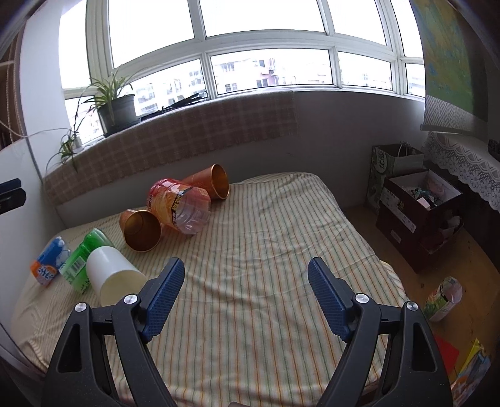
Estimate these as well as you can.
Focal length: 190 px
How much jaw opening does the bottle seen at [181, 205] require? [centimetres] I'd estimate 7 cm.
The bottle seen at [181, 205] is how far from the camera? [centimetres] That's 27 cm.
